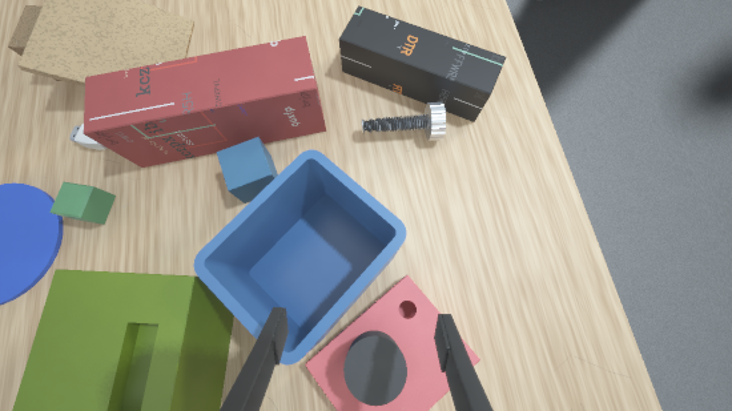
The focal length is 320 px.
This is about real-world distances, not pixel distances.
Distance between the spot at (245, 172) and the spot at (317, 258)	7.9 cm
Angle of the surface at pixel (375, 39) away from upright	90 degrees
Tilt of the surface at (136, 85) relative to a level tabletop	0 degrees
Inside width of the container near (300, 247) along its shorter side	6.5 cm
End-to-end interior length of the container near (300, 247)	8.1 cm
